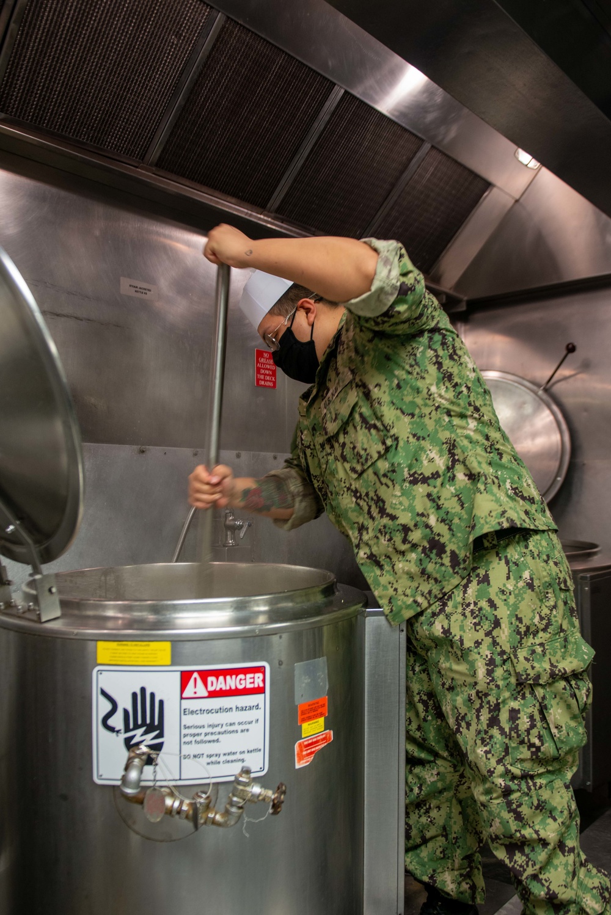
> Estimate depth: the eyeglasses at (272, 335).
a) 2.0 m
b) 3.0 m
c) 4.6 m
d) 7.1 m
a) 2.0 m
